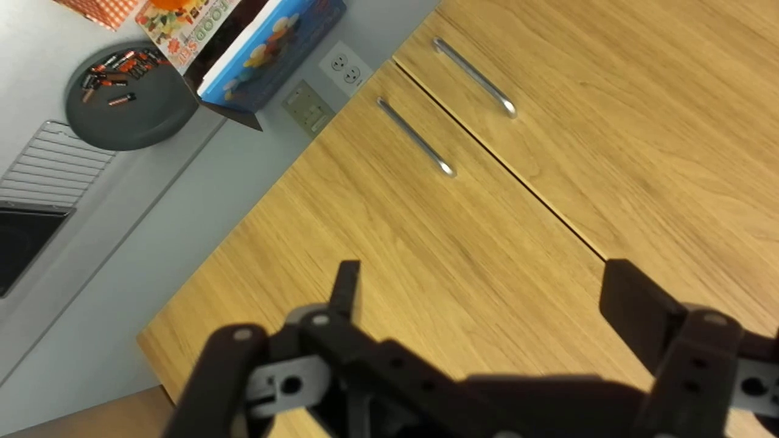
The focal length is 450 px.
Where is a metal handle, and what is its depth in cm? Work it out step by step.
Pixel: (442, 47)
Endpoints: (434, 38), (517, 114)
Size in pixels = sqrt((517 - 434)^2 + (114 - 38)^2) = 113 px
Actual size ≈ 10.7 cm
Depth = focal length * actual size / size in pixels = 450 * 10.7 / 113 = 42.6 cm
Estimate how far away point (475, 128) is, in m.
0.427
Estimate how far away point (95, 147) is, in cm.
93.9
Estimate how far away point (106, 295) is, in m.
1.080
